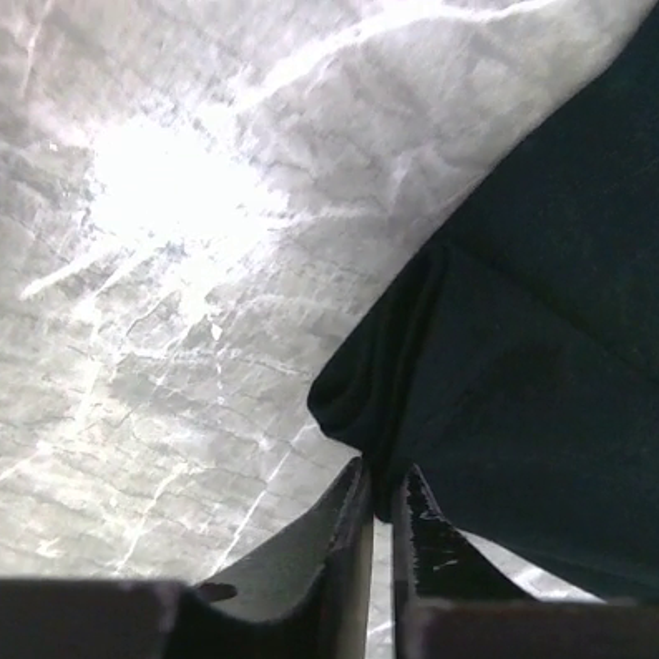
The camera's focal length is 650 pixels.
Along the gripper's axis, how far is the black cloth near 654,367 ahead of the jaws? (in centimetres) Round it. 3 cm
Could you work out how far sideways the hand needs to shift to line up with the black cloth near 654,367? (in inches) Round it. Right by 3 in
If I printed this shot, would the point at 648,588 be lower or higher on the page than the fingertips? Lower
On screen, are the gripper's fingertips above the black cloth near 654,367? No
